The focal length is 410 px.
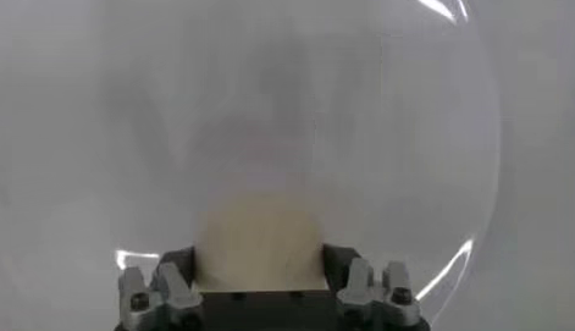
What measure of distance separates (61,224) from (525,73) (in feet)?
1.02

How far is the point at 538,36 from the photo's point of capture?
0.29m

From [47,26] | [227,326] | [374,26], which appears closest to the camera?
[227,326]

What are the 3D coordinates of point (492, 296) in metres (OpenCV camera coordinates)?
(0.134, 0.086, 0.278)

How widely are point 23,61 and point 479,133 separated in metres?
0.28

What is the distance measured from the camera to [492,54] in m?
0.28

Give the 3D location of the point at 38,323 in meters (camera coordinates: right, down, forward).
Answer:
(-0.142, 0.090, 0.217)

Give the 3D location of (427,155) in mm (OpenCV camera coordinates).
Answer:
(88, -6, 264)

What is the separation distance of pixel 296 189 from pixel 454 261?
113 millimetres

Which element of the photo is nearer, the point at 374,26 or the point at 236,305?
the point at 236,305

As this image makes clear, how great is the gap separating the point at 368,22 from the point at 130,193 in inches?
7.05

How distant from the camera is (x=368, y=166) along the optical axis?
25.9cm

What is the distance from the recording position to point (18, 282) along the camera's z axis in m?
0.22

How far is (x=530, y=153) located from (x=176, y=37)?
0.797 feet

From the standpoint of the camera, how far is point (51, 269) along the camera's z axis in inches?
8.80

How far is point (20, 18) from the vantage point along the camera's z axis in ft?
0.69

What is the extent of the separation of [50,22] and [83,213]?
11.0 centimetres

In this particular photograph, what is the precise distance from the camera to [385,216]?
25.9 cm

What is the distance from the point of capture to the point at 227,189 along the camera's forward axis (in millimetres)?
241

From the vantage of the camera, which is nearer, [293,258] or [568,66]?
[293,258]

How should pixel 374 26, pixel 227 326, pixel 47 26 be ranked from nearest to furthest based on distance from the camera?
pixel 227 326
pixel 47 26
pixel 374 26

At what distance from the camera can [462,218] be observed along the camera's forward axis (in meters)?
0.27
